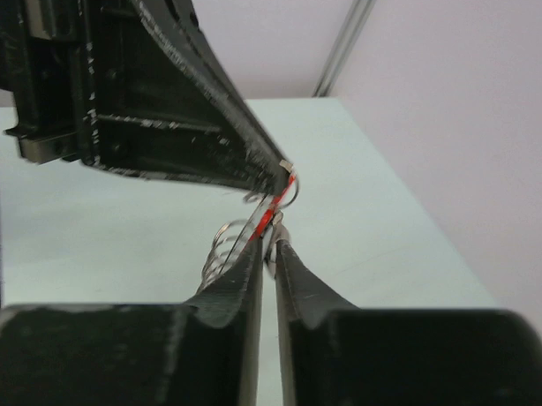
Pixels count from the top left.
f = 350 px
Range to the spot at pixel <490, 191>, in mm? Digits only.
575

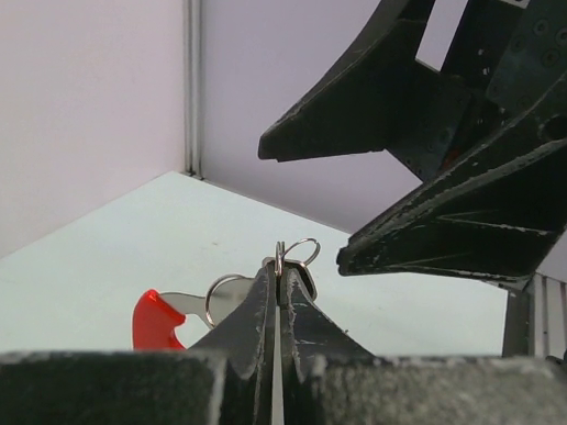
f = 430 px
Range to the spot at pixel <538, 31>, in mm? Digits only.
161

